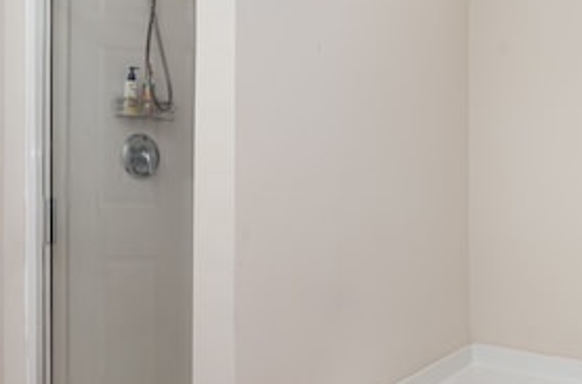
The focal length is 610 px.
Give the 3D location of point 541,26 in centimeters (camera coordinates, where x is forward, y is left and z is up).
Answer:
(214, -89, 59)

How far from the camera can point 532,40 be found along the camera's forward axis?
2163 millimetres

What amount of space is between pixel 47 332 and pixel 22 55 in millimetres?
908

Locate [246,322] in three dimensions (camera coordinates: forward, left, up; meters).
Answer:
(1.33, 0.10, -0.28)

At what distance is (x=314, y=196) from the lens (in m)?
1.51

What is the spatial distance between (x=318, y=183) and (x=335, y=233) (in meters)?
0.15

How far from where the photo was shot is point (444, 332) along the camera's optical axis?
7.01 feet

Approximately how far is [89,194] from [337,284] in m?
0.92

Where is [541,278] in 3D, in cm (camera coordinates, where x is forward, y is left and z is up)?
(217, -90, -31)

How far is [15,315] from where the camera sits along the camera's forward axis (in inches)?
76.9

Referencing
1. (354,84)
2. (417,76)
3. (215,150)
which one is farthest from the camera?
(417,76)

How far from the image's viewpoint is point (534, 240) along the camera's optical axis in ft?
7.16

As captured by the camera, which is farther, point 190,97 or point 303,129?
point 190,97

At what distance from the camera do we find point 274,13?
1372 mm

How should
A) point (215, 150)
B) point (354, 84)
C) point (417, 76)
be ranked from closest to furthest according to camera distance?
1. point (215, 150)
2. point (354, 84)
3. point (417, 76)

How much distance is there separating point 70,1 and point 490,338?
1.91 m

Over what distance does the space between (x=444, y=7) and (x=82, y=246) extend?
148cm

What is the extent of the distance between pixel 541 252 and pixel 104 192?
1.54 metres

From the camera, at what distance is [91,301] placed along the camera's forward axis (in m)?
2.01

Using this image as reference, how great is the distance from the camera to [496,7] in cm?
223

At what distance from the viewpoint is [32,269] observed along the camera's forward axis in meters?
1.97

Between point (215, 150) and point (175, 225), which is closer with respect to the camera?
point (215, 150)
